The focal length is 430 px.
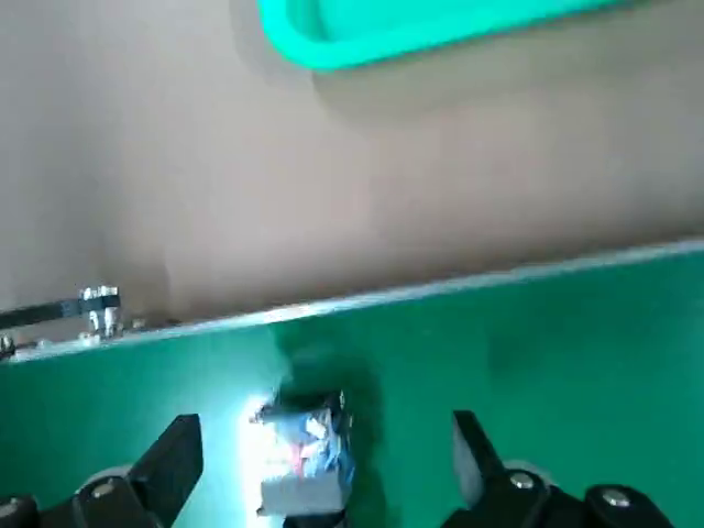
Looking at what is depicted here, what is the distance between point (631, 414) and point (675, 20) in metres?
0.202

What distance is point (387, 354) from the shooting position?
7.14 inches

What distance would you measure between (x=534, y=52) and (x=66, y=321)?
1.034 feet

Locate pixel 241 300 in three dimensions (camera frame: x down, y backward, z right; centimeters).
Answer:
(2.2, -26.8, -7.0)

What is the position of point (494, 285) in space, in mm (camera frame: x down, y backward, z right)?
(8, -173, 57)

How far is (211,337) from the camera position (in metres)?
0.193

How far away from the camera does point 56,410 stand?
0.207 m

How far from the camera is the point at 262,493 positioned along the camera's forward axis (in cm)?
17.6

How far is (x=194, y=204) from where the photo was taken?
0.270 metres

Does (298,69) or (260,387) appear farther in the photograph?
(298,69)

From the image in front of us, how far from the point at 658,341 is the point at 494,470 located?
0.347 feet

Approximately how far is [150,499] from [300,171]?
0.192 metres

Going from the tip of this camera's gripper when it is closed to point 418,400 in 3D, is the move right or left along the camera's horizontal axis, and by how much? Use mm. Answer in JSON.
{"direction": "right", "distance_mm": 36}

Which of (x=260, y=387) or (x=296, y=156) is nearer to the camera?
(x=260, y=387)

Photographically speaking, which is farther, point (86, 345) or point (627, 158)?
point (627, 158)

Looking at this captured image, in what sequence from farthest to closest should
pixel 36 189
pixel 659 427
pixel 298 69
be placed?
pixel 36 189 → pixel 298 69 → pixel 659 427

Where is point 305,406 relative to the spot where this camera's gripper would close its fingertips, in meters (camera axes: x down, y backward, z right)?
(0.004, -0.021, -0.012)

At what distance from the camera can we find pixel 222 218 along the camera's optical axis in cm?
26.7

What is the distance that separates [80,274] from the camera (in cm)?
28.6

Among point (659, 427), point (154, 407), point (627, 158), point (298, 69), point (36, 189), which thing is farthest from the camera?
point (36, 189)

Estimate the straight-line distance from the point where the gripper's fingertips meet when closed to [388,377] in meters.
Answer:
0.036

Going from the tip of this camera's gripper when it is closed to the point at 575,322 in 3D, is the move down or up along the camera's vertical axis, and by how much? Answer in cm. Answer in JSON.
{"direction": "up", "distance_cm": 3.2}

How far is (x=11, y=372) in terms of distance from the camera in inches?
8.25

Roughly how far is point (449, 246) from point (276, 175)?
112mm

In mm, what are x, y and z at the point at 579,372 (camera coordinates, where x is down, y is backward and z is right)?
(43, -170, 91)

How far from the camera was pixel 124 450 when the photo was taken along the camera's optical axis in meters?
0.203

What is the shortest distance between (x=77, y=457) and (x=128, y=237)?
0.134 metres
